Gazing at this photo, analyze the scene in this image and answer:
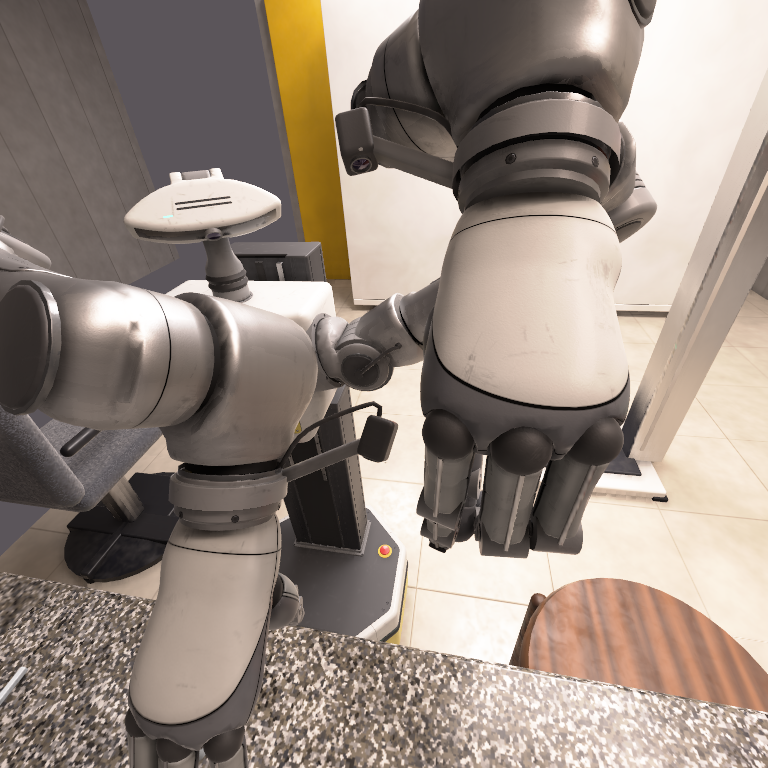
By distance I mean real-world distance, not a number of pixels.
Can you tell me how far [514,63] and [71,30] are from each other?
18.891ft

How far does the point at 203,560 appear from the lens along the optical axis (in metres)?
0.205

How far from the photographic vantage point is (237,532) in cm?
21.2

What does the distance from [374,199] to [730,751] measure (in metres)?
3.148

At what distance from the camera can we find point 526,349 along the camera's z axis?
119 mm

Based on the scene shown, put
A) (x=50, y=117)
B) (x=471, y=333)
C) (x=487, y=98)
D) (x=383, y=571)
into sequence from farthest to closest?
(x=50, y=117) → (x=383, y=571) → (x=487, y=98) → (x=471, y=333)

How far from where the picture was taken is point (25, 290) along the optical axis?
137 mm

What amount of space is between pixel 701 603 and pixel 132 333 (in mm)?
1885

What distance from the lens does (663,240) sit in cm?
275.1

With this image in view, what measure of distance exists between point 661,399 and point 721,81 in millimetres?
2089

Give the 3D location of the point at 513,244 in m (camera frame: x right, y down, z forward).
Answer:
(0.046, -0.050, 0.137)

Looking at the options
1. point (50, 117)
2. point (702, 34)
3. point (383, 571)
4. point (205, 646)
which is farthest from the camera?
point (50, 117)

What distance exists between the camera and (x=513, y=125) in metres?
0.136

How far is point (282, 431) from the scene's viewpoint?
228 millimetres

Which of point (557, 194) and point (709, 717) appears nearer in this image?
point (557, 194)

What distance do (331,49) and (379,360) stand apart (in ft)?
9.318

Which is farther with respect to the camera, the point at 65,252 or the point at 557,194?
the point at 65,252

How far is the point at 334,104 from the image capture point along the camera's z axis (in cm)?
263.8

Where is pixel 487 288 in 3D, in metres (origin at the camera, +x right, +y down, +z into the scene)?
(0.036, -0.033, 0.132)

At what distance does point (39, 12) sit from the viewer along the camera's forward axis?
11.249 feet

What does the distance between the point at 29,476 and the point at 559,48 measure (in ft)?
4.660

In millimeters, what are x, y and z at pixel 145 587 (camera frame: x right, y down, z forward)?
(-943, 804, 1512)
